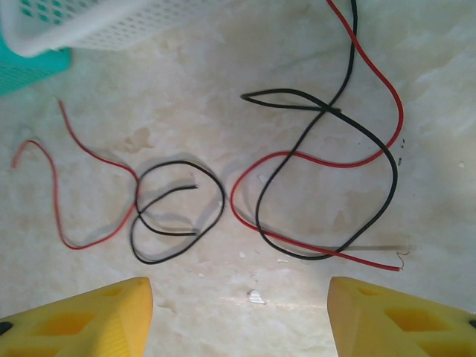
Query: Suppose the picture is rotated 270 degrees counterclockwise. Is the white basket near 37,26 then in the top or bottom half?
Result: top
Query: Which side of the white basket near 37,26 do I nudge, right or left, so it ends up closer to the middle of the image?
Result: left
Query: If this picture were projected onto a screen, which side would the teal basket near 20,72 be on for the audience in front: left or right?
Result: left
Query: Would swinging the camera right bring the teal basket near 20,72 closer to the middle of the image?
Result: no
